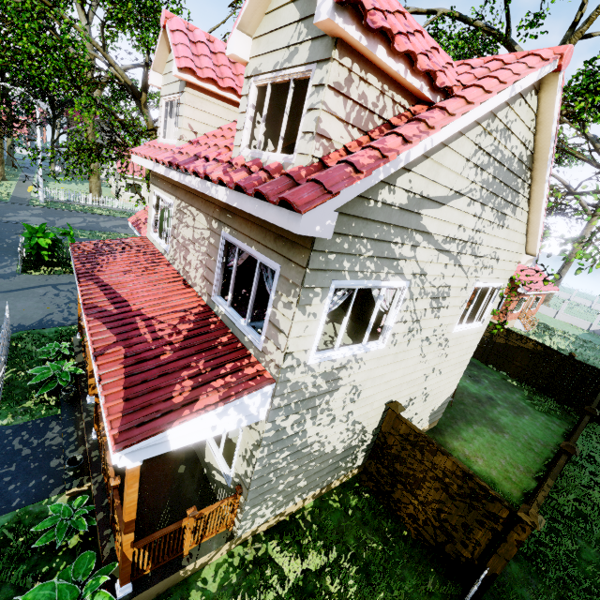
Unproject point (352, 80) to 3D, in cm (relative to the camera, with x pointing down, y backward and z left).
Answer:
(-263, -359, -63)

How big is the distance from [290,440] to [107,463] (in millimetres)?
3472

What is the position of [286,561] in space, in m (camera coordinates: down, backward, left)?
(4.94, -5.68, 0.26)

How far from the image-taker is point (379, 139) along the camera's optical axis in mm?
3746

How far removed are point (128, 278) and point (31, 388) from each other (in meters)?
4.45

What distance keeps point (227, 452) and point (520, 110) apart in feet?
30.0

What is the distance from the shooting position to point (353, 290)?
4.65 meters

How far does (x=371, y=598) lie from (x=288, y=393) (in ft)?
14.2

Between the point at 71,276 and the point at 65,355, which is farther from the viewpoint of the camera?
the point at 71,276

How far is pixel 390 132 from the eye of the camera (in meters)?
3.74

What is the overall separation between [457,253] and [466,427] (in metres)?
8.05

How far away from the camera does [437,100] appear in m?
4.36

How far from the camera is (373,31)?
3.25m

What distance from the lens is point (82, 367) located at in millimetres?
8578

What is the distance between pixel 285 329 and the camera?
4152 mm

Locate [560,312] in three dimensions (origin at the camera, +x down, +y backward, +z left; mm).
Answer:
(1473, -34906, -30270)

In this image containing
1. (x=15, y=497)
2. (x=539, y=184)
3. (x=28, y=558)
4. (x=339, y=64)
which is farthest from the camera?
(x=539, y=184)

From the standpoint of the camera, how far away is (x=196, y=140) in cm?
709

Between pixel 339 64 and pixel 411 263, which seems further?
pixel 411 263

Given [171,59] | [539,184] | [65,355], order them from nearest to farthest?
1. [539,184]
2. [171,59]
3. [65,355]

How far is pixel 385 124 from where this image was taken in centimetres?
414

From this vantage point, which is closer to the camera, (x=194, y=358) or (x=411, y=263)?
(x=194, y=358)

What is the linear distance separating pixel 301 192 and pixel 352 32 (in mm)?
1780
